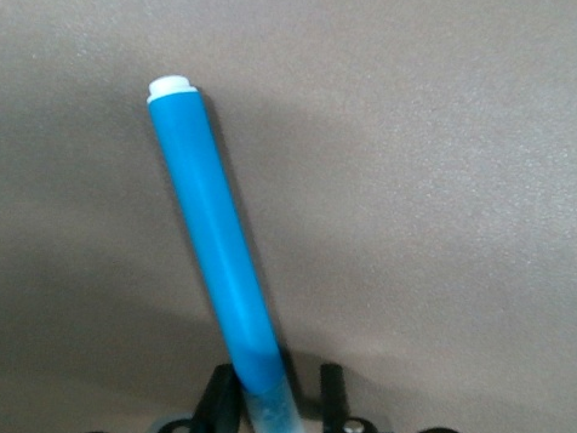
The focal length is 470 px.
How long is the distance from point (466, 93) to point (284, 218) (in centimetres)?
6.8

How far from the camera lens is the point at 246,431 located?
0.519 feet

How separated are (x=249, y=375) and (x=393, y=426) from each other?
2.13 inches

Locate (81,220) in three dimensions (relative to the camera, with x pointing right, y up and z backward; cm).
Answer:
(-6.6, -0.1, -15.3)

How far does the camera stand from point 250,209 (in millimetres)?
149

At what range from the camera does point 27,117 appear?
150 millimetres

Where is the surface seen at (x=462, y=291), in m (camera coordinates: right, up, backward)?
(0.056, -0.024, -0.149)

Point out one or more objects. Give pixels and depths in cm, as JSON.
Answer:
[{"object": "sky-blue marker", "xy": [222, 269], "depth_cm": 13.6}]

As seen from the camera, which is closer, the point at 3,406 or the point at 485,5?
the point at 485,5

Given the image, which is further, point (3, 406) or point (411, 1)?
point (3, 406)

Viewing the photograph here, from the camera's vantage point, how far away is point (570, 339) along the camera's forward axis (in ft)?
0.49

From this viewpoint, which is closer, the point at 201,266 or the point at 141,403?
the point at 201,266

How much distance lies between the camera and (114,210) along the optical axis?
152 millimetres

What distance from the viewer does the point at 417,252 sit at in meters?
0.15

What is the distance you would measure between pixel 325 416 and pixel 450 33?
0.384ft

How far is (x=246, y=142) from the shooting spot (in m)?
0.15

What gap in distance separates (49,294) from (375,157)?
0.12m

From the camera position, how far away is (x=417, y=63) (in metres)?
0.14
